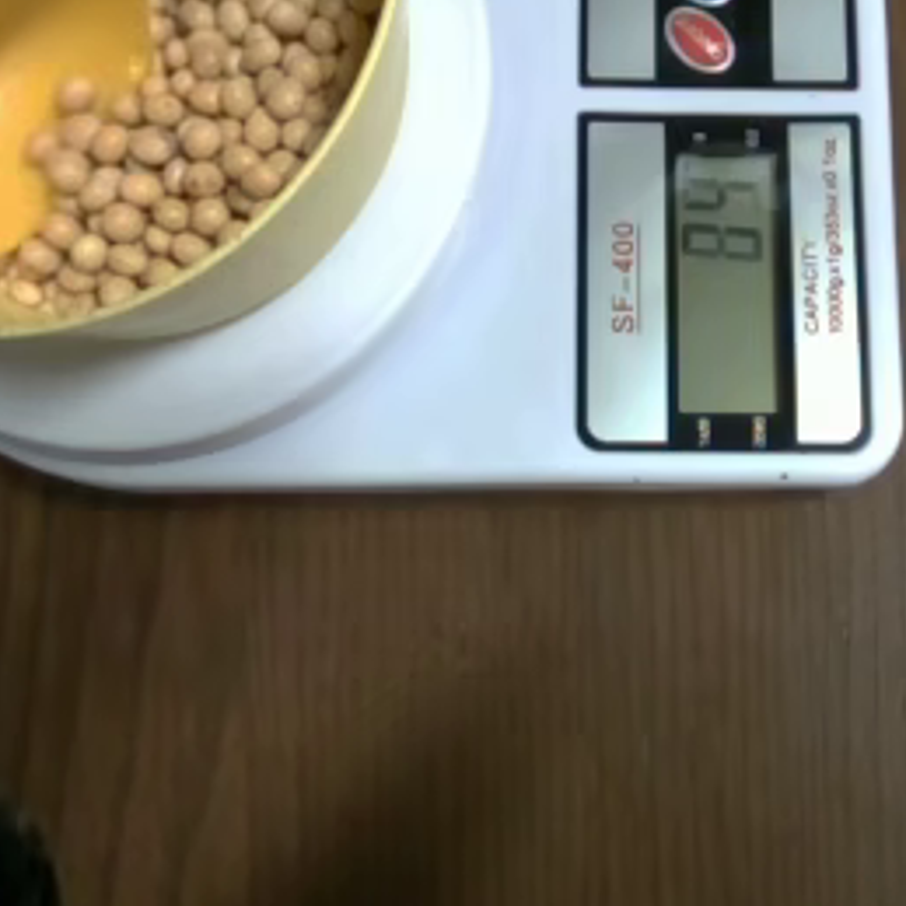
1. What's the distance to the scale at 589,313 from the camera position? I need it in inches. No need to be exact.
Roughly 8 in
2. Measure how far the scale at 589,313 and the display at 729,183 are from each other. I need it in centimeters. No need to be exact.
Roughly 4 cm
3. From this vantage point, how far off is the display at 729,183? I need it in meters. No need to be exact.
Roughly 0.22 m
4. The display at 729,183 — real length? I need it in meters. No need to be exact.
Roughly 0.05 m
